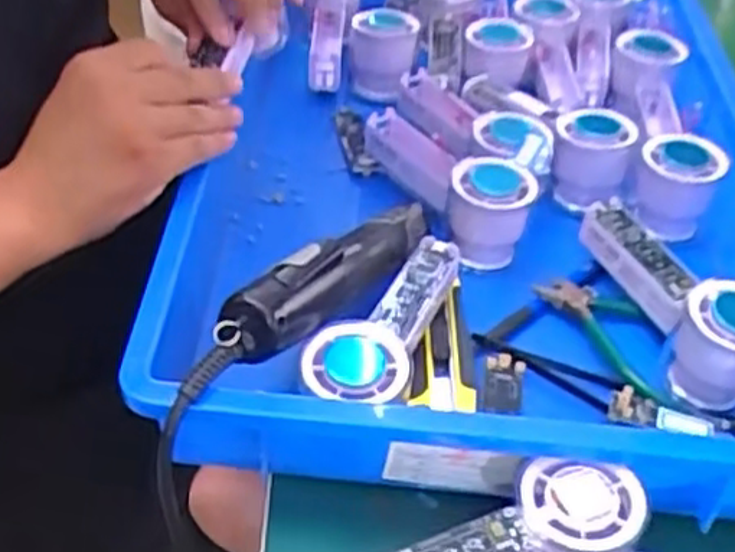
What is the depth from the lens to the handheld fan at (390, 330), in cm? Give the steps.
Opposite edges: (305, 386), (459, 250)
Actual span parallel to the image plane ~ 11.4 cm
Span in pixels = sqrt((459 - 305)**2 + (386 - 250)**2) = 205 px
Focal length ~ 900 px
Distance = focal length * actual span / span in pixels = 900 * 11.4 / 205 = 50.0 cm
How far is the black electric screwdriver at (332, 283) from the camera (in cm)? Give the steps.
Opposite edges: (217, 345), (423, 209)
Actual span parallel to the image plane ~ 13.8 cm
Span in pixels = sqrt((423 - 217)**2 + (345 - 209)**2) = 247 px
Distance = focal length * actual span / span in pixels = 900 * 13.8 / 247 = 50.3 cm
